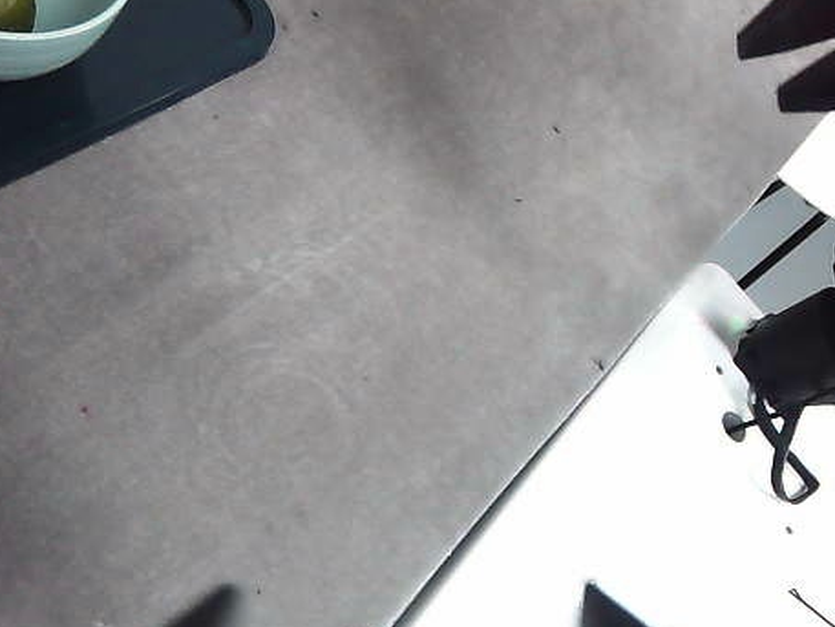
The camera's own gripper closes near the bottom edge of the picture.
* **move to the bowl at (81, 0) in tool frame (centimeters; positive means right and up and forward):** -14, 11, 29
